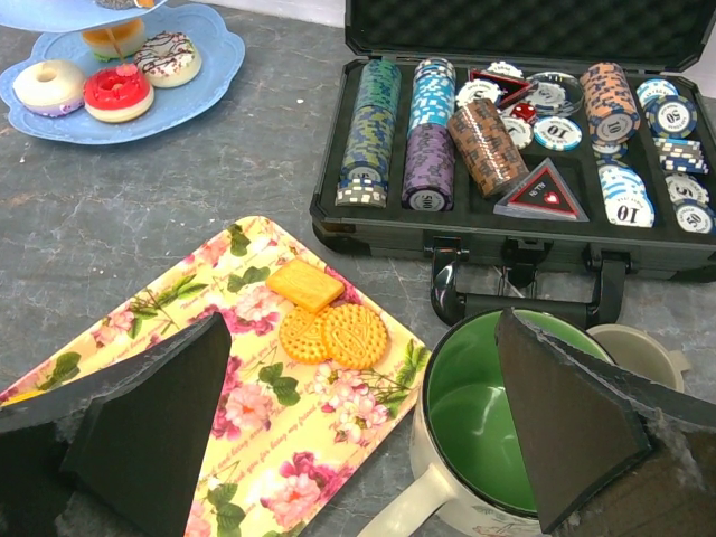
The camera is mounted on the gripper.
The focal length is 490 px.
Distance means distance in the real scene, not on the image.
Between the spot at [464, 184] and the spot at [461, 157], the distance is 0.027 metres.
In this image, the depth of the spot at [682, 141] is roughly 0.394 metres.
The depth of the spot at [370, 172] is 0.380 metres.
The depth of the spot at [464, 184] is 0.382 metres.
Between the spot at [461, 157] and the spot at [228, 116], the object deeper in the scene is the spot at [228, 116].
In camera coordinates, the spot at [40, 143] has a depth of 0.505 metres.
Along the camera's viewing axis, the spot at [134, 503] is 0.090 metres out.
